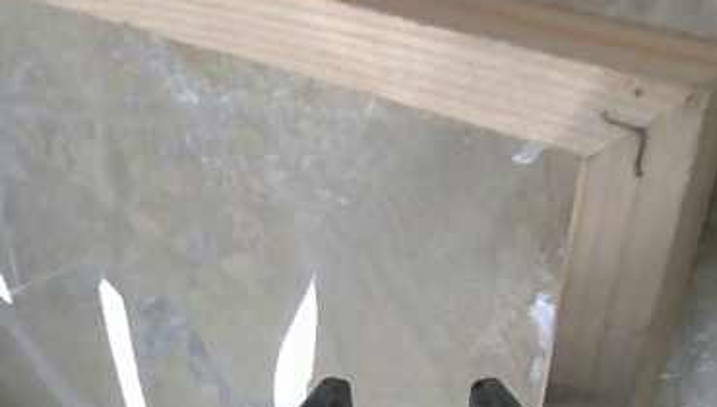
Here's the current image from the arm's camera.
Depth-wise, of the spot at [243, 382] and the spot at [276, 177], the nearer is the spot at [276, 177].
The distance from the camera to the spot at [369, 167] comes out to 17.3cm.
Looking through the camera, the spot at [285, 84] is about 17.7cm away.
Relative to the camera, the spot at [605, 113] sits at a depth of 12.1cm.
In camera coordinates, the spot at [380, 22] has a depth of 13.5cm.
